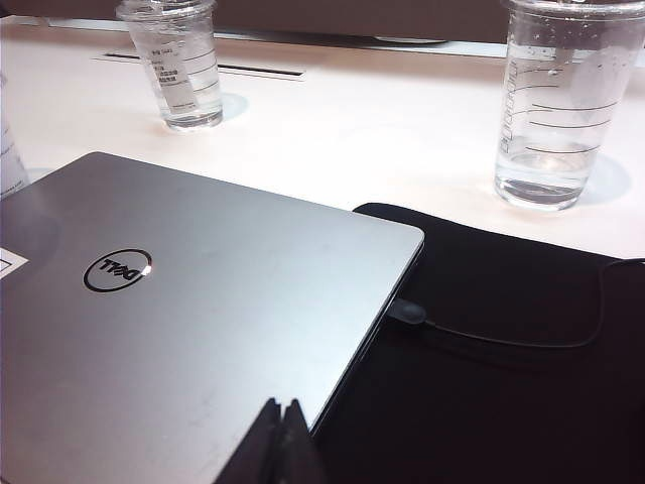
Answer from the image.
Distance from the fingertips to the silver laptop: 0.18 m.
